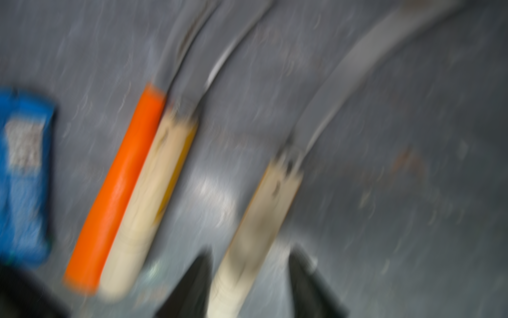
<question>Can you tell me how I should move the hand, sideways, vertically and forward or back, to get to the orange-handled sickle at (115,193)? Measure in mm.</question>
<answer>It needs 92 millimetres to the left, 14 millimetres up and 35 millimetres forward.</answer>
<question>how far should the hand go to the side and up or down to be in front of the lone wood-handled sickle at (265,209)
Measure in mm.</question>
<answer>Just 8 millimetres to the right and 22 millimetres up.</answer>
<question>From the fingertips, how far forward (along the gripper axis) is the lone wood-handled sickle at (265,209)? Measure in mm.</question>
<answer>13 millimetres ahead.</answer>
